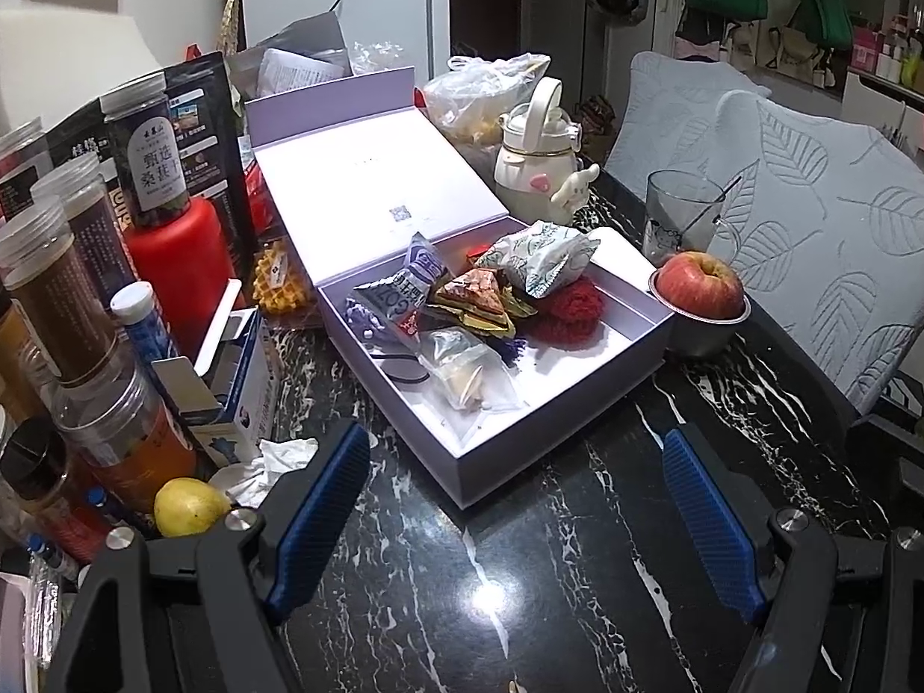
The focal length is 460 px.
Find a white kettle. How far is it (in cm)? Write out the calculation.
Location: (541, 186)
Opposite edges: (494, 178), (579, 140)
Apparent size = sqrt((579 - 494)^2 + (178 - 140)^2) = 93 px
Real size ≈ 10.5 cm
Distance from the camera = focal length * real size / apparent size = 460 * 10.5 / 93 = 51.9 cm
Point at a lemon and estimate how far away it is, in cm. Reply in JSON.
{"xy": [187, 506], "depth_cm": 20.9}
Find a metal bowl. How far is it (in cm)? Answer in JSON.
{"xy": [698, 337], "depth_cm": 36.6}
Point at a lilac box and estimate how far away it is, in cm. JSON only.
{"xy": [358, 172], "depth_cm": 46.6}
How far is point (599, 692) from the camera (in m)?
0.180
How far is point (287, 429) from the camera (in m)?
0.324
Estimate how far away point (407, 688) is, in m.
0.180
